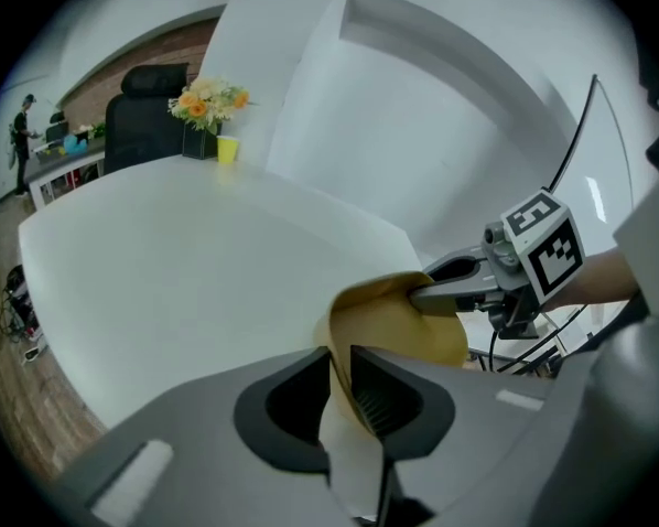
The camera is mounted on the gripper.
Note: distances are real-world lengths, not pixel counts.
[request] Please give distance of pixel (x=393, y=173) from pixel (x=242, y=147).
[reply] 56.4 centimeters
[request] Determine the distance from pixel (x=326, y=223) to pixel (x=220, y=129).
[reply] 50.9 centimeters
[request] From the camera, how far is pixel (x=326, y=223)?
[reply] 36.5 centimeters
